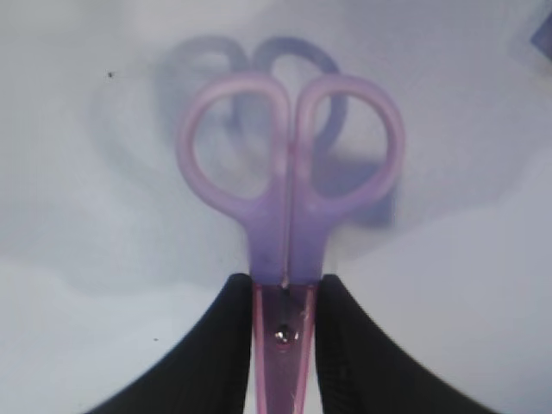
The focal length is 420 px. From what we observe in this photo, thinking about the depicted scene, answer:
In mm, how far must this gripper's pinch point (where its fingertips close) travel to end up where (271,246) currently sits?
21

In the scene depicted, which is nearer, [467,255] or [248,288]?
[248,288]

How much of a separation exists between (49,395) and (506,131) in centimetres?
17.9

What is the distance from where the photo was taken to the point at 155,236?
0.134 meters

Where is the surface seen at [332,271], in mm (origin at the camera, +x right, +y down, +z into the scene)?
(19, 26, 141)

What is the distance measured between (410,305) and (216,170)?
0.268ft

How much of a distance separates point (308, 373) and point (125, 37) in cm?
12.6

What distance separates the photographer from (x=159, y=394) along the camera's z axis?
66mm

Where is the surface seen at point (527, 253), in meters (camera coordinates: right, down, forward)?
(0.083, 0.020, 0.142)

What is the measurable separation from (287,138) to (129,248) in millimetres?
61

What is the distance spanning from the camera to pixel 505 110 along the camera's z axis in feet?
0.405

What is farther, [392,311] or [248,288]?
[392,311]

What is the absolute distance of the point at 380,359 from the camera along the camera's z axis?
0.077 metres

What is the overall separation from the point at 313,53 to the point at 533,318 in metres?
0.121

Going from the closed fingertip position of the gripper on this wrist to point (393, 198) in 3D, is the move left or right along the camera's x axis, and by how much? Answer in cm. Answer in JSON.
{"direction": "right", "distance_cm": 3.4}

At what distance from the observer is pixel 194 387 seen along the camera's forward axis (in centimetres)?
6.8

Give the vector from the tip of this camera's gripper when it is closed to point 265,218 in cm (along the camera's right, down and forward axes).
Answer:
(-0.6, -2.4, 1.2)

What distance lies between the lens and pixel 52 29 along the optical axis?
0.111 m

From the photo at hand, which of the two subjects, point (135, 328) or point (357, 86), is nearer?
point (357, 86)

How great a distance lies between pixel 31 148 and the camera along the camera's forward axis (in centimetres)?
12.3

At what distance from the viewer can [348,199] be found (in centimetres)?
13.2

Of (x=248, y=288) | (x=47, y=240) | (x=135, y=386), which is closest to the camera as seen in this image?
(x=135, y=386)

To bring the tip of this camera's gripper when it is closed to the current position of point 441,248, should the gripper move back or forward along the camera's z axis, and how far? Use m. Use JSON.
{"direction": "forward", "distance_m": 0.019}

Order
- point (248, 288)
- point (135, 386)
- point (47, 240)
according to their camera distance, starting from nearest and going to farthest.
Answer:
point (135, 386) → point (248, 288) → point (47, 240)

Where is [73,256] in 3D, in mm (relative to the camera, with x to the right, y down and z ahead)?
(-64, 20, 136)

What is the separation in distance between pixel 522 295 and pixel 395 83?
0.290 ft

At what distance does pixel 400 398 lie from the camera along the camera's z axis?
65mm
